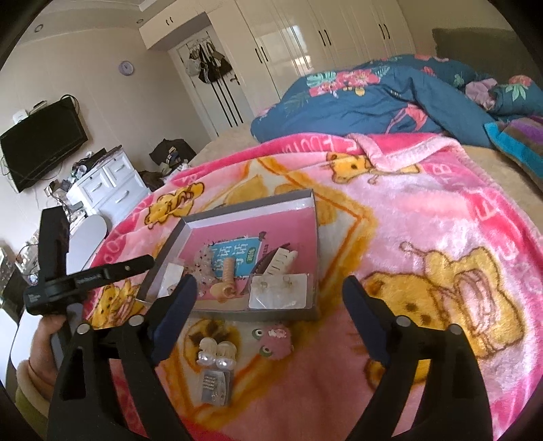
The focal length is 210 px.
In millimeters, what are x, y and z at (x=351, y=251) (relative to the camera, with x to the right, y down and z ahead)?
(114, 39, 274)

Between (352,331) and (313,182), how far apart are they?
327 millimetres

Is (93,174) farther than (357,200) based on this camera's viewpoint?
Yes

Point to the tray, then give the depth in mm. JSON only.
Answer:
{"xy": [307, 203], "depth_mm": 380}

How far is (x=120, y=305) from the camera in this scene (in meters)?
0.341

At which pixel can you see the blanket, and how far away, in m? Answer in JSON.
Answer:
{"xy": [424, 210], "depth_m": 0.261}

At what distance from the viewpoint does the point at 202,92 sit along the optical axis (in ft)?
8.959

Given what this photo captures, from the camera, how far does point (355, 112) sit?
1.496 feet

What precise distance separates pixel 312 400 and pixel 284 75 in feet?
8.974

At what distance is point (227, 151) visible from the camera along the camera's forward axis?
3.307 feet

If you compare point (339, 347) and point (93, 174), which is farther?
point (93, 174)

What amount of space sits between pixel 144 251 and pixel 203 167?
410 mm

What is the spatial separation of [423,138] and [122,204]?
1.695m

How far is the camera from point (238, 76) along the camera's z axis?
2.122 meters

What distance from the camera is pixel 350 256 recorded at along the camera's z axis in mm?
269

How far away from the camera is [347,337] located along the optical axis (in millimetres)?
188

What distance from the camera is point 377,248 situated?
25.7 centimetres

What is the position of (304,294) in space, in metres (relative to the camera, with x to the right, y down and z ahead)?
(0.036, 0.073, 0.205)

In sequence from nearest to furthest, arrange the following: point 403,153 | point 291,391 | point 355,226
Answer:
point 291,391
point 355,226
point 403,153
